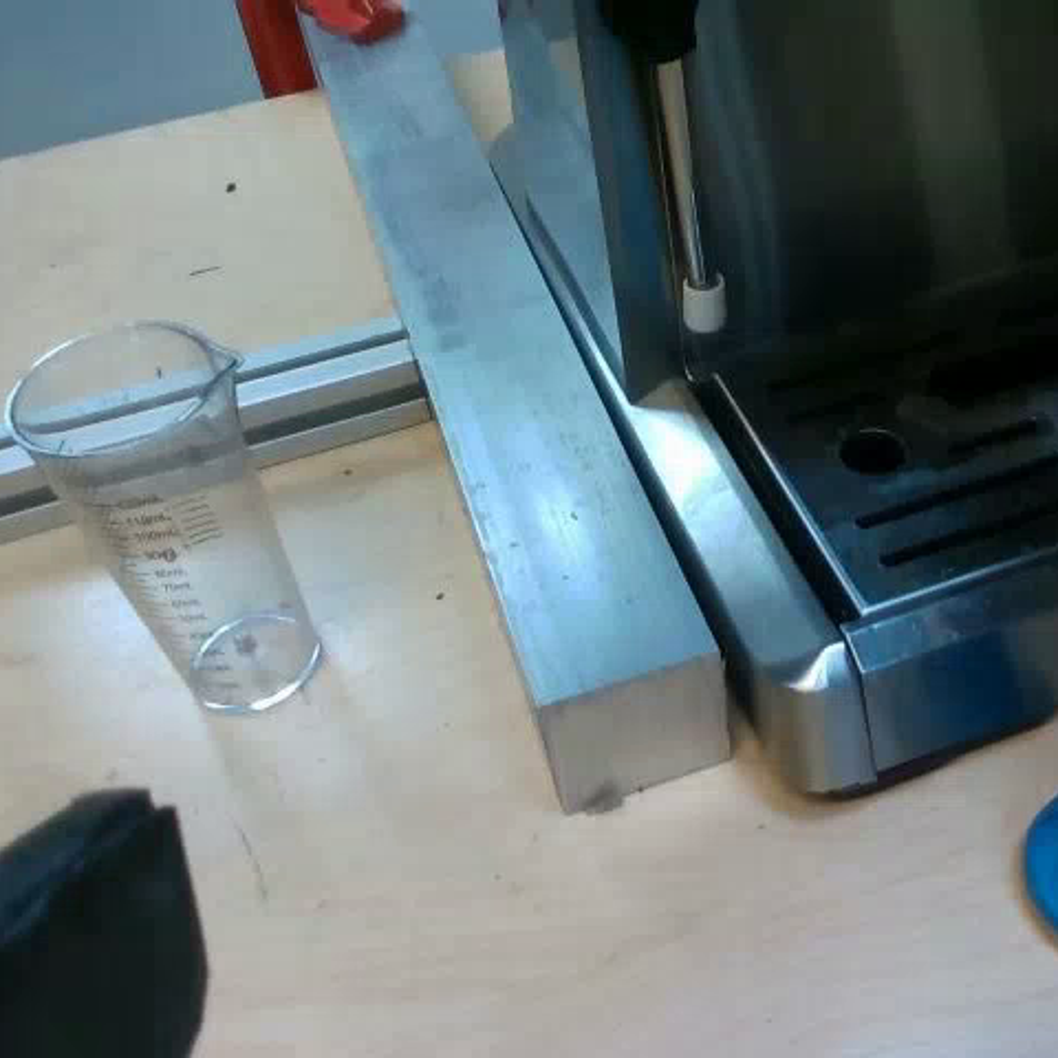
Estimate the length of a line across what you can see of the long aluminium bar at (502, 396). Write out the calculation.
Physical span ~ 5.1 cm
Endpoints: (436, 419), (587, 368)
Span in pixels = sqrt((587 - 436)**2 + (419 - 368)**2) = 159 px
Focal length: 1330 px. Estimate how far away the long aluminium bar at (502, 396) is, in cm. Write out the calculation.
Depth = focal length * physical span / span in pixels = 1330 * 5.1 / 159 = 42.7 cm
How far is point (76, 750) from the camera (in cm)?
41.6
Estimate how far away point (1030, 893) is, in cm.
34.7
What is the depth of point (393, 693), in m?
0.420
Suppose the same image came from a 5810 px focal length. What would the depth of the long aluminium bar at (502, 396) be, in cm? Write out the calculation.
Depth = focal length * physical span / span in pixels = 5810 * 5.1 / 159 = 186.4 cm
